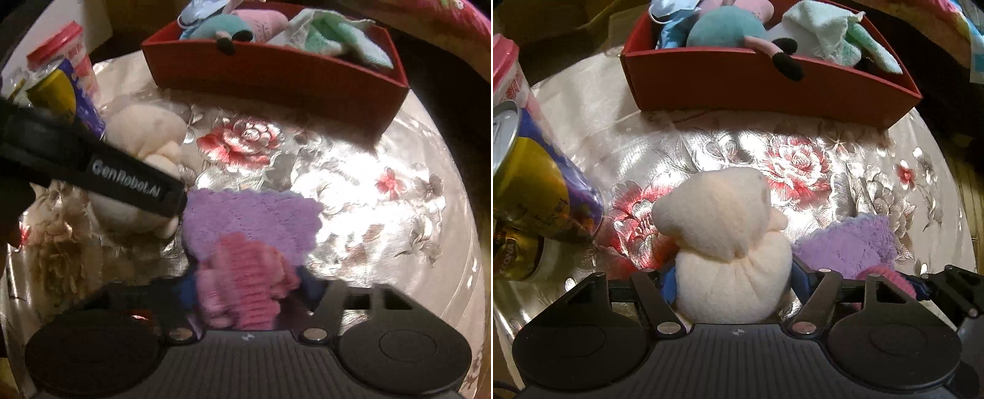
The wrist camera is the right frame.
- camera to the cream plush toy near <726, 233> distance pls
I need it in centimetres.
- Approximately 10.7 cm.
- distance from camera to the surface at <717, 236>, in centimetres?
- Approximately 10.7 cm.
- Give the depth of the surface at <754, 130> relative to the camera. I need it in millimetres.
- Approximately 200 mm.
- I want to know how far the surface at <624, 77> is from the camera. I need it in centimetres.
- Approximately 19.9 cm.
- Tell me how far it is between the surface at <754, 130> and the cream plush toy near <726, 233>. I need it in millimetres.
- Approximately 126 mm.
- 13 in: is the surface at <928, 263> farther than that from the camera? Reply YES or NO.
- NO.
